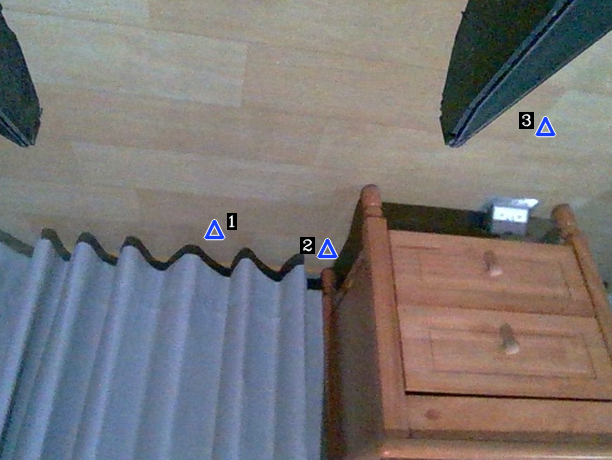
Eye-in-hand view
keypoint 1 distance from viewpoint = 1.142m
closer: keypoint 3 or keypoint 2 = keypoint 3
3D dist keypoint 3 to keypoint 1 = 0.706m
